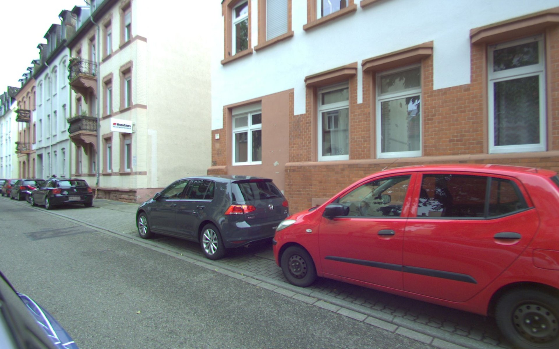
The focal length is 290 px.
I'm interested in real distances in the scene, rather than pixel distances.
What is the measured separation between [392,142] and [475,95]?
1.91 metres

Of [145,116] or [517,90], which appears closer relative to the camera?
[517,90]

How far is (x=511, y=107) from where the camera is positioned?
549 centimetres

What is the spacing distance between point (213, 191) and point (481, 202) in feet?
12.6

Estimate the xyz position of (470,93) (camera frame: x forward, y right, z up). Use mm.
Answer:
(5326, 3570, 1430)

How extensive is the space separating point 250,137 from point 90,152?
602 inches

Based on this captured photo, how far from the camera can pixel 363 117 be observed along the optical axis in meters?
6.69

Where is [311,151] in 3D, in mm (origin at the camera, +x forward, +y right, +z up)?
(7647, 953, 567)

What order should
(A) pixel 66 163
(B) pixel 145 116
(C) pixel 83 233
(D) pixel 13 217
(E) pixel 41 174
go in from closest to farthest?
1. (C) pixel 83 233
2. (D) pixel 13 217
3. (B) pixel 145 116
4. (A) pixel 66 163
5. (E) pixel 41 174

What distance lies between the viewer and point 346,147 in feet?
25.1

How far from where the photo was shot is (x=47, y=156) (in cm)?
2722

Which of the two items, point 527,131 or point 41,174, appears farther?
point 41,174

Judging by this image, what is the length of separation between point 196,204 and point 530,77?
6502mm

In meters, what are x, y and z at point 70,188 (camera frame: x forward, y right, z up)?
(13.28, -9.34, -0.65)

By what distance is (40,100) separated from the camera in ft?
96.4

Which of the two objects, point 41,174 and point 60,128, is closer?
point 60,128

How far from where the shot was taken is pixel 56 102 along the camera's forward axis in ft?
81.9

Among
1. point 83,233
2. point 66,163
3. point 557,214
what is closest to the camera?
point 557,214

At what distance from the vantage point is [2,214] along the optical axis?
12.3m

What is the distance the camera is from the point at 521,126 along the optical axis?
5.39 metres

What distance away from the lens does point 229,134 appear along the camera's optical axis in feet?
32.8

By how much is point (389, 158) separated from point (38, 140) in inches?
1381

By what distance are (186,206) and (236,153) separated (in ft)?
16.3
